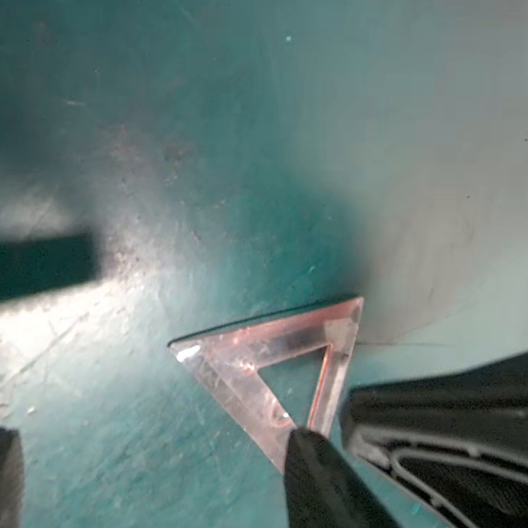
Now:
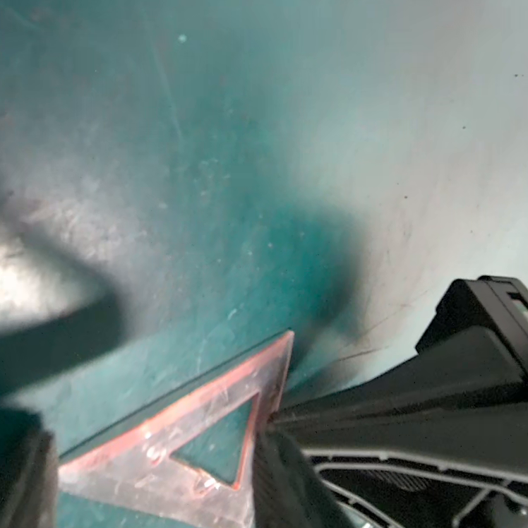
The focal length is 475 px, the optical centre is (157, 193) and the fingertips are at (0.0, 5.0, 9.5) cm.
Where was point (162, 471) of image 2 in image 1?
[250, 385]
